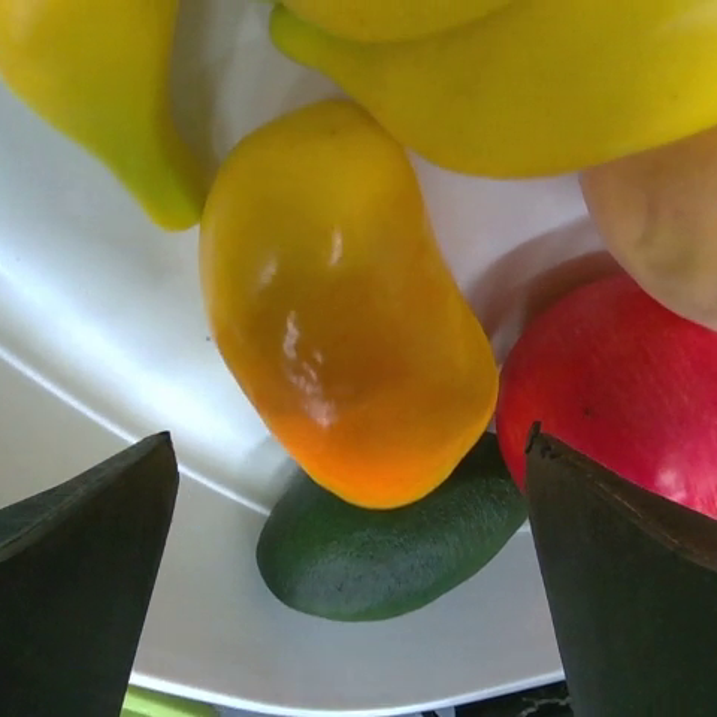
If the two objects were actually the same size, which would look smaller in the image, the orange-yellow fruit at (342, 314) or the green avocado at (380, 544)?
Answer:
the green avocado
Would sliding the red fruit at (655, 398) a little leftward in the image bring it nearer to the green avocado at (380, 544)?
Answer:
yes
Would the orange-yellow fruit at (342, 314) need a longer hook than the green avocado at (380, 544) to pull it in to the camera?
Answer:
no
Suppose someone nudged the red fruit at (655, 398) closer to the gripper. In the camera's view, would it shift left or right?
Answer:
left
